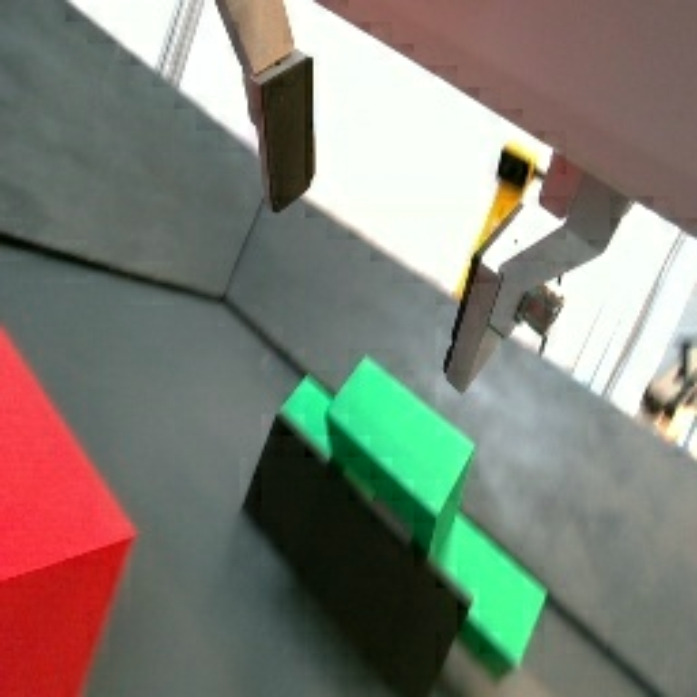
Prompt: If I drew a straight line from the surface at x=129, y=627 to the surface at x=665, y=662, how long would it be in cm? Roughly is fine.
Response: 41 centimeters

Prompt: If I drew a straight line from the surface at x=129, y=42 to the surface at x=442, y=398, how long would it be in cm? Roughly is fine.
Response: 88 centimeters

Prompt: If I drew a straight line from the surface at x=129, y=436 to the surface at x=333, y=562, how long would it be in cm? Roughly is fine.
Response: 13 centimeters

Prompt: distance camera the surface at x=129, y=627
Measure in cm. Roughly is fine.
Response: 15 centimeters

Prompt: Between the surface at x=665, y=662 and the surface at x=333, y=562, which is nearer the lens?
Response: the surface at x=333, y=562

